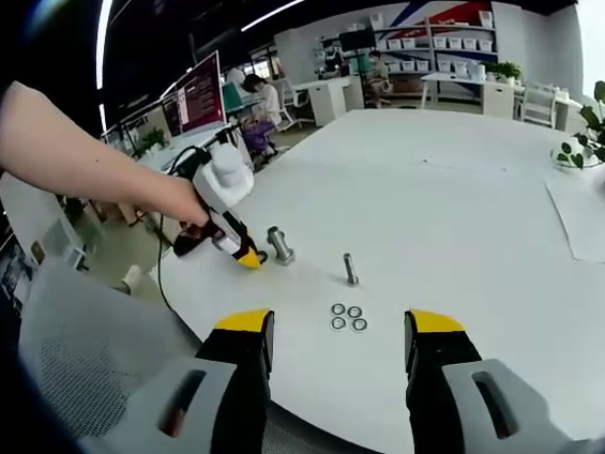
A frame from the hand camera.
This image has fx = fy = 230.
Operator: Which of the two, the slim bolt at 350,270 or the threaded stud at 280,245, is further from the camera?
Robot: the threaded stud
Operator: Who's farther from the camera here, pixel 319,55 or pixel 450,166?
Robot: pixel 319,55
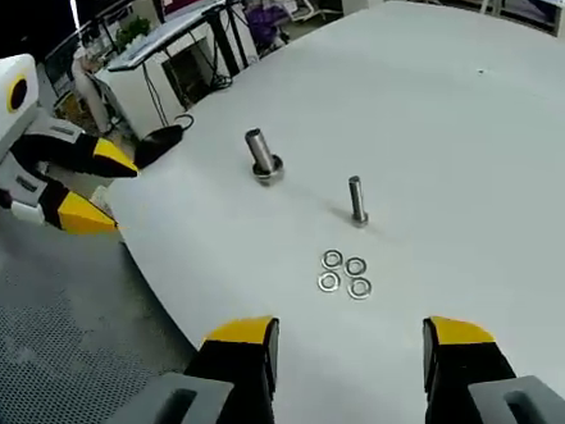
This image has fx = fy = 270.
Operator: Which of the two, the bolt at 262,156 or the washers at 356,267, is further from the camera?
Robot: the bolt
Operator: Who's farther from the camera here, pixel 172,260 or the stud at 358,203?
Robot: pixel 172,260
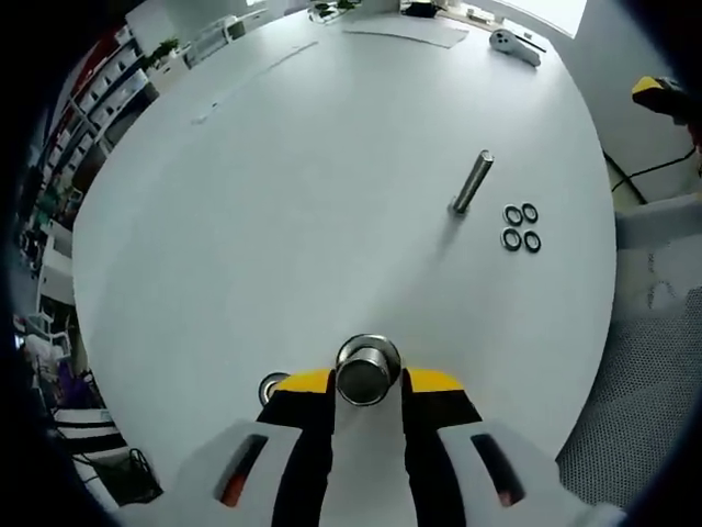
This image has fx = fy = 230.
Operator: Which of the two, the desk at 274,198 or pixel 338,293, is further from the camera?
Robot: the desk at 274,198
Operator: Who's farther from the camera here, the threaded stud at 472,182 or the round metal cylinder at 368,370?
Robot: the threaded stud
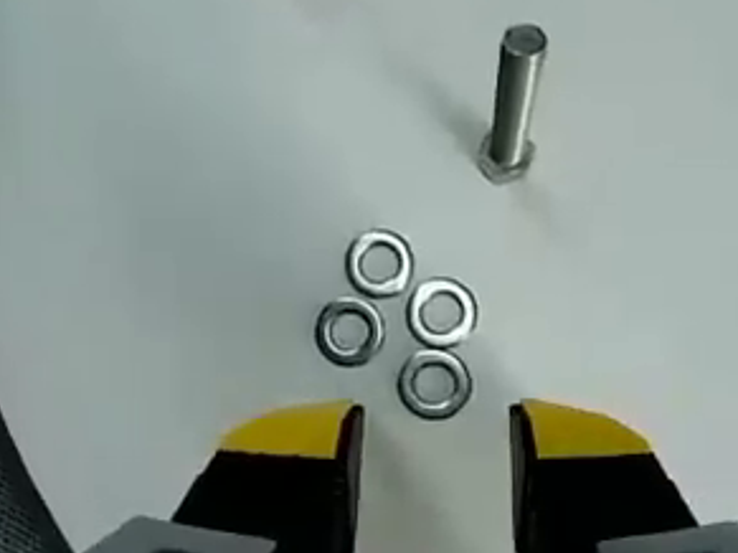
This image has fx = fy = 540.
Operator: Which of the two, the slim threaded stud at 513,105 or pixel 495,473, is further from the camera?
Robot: pixel 495,473
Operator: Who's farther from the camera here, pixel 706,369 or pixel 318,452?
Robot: pixel 706,369
